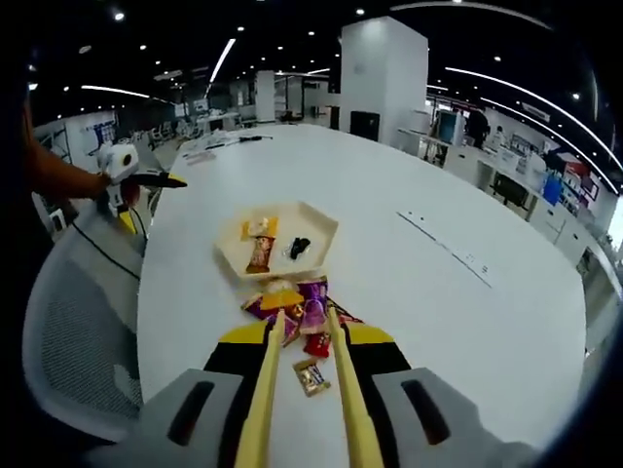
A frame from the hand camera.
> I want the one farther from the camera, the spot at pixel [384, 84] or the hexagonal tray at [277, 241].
The spot at pixel [384, 84].
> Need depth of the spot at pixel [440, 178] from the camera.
71.6 centimetres.
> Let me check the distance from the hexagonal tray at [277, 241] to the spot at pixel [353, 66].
343.2 centimetres.
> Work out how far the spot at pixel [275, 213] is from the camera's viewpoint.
43.2 centimetres.
